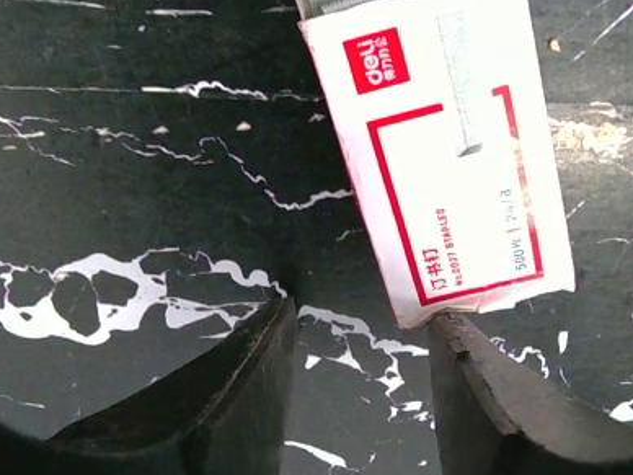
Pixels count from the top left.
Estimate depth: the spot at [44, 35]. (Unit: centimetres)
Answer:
I'd estimate 12.6 centimetres.
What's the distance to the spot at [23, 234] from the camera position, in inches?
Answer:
That's 5.8 inches.
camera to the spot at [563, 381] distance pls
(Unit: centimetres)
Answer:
About 15.8 centimetres from the camera.
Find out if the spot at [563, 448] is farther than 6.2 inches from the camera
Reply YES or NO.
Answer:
NO
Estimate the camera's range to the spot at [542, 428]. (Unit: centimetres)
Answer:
Maybe 7.4 centimetres.
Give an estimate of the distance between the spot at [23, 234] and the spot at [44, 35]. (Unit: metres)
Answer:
Looks like 0.046 metres.
